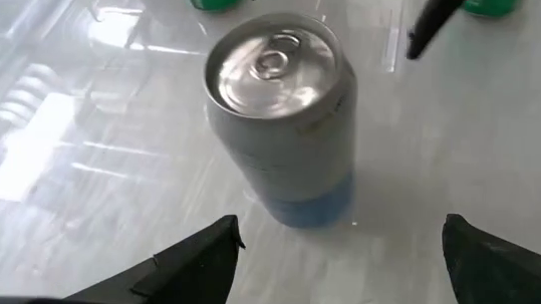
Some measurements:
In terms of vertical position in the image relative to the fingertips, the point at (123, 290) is further down.
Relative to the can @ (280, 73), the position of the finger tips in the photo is lower.
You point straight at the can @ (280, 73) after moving 2.2 cm left and 5.0 cm up.
